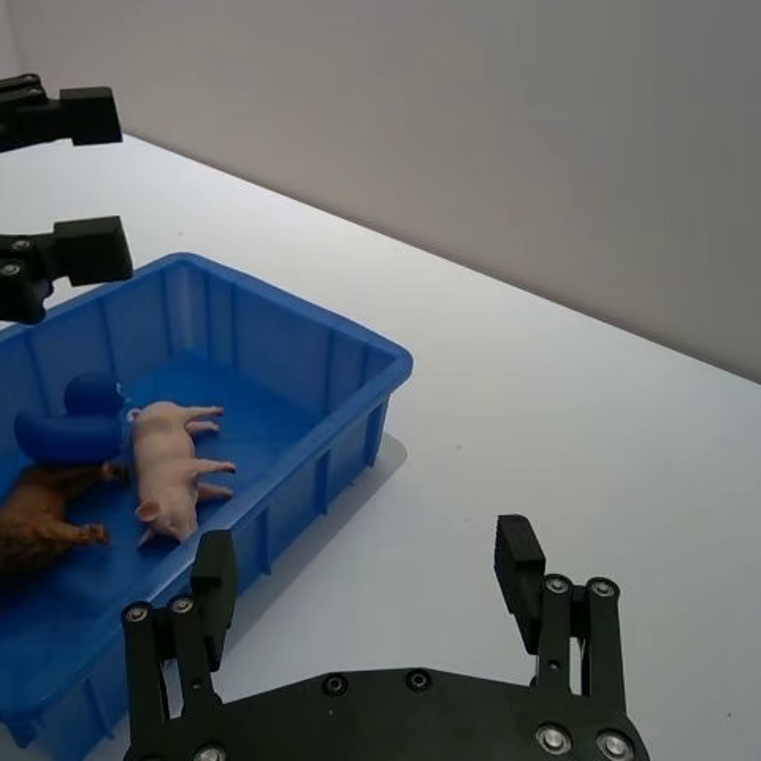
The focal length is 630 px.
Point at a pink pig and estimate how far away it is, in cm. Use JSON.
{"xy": [168, 466], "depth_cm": 31.6}
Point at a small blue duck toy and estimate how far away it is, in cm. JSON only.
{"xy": [91, 432], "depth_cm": 30.9}
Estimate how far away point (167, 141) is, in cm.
77.3
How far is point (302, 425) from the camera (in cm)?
38.9
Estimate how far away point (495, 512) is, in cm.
35.4
